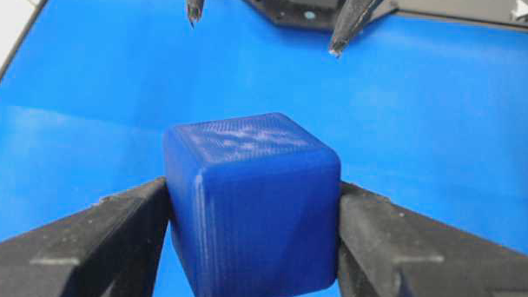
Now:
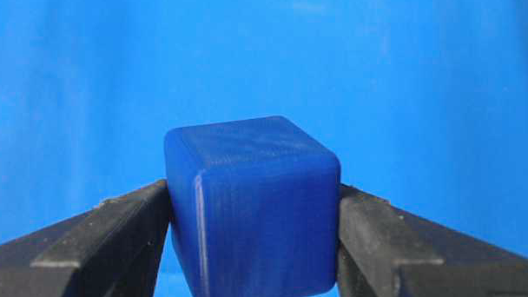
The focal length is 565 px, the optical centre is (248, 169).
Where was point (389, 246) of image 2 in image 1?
on the gripper
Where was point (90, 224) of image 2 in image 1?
on the gripper
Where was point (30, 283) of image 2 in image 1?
on the gripper
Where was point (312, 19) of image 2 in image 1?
hidden
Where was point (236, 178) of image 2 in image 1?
moved
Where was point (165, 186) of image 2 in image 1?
on the gripper
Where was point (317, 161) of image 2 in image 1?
moved
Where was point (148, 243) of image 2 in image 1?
on the gripper
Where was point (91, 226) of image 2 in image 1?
on the gripper
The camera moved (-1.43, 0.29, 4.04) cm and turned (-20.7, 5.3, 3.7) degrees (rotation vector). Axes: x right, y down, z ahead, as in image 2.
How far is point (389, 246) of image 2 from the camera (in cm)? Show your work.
Same point in image 1: it moves with the camera, so can't triangulate
Depth by eye ≈ 9.6 cm
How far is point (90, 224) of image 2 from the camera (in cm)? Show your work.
Same point in image 1: it moves with the camera, so can't triangulate
Depth by eye ≈ 11.0 cm
